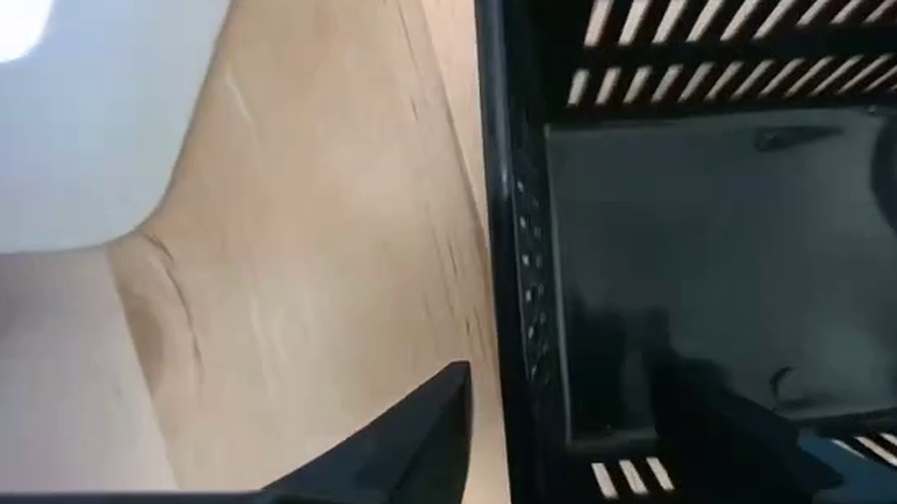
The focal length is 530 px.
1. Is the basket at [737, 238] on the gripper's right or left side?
Right
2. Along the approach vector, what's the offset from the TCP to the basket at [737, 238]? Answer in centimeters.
Around 3.9 centimetres
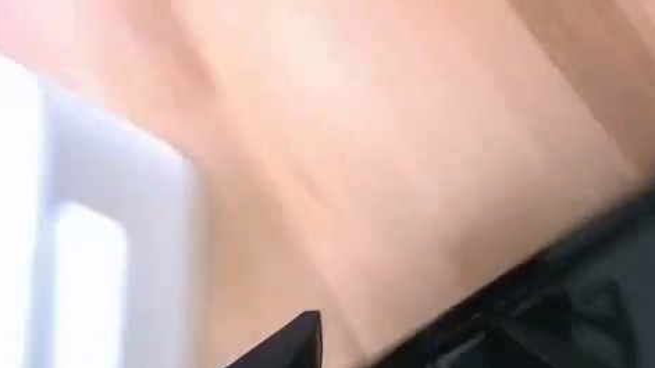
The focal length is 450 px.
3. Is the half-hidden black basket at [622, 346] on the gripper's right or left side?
Right
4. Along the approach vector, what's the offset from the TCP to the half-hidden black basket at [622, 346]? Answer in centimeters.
Around 3.2 centimetres
